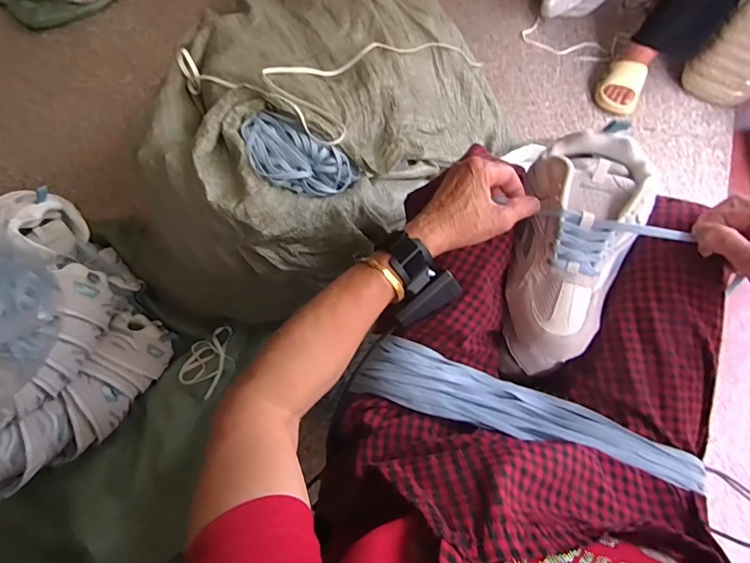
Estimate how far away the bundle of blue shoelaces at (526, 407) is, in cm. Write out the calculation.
Edge pixels: (366, 361), (703, 467)
Actual size ≈ 34.5 cm
Size in the image = sqrt((703 - 366)^2 + (467 - 361)^2) = 353 px
Focal length ≈ 420 px
Depth = focal length * actual size / size in the image = 420 * 34.5 / 353 = 41.0 cm
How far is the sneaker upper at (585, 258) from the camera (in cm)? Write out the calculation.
Edge pixels: (583, 131), (538, 374)
Actual size ≈ 26.0 cm
Size in the image = sqrt((583 - 538)^2 + (374 - 131)^2) = 247 px
Depth = focal length * actual size / size in the image = 420 * 26.0 / 247 = 44.2 cm
